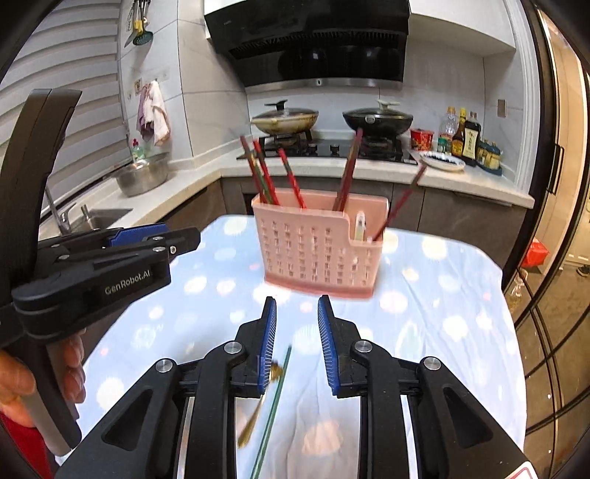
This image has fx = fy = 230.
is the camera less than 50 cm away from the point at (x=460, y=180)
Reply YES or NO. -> NO
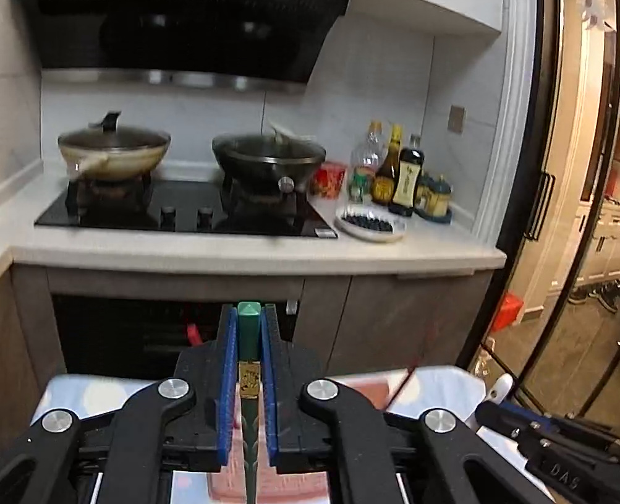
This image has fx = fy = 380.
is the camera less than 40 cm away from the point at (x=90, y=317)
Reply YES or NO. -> NO
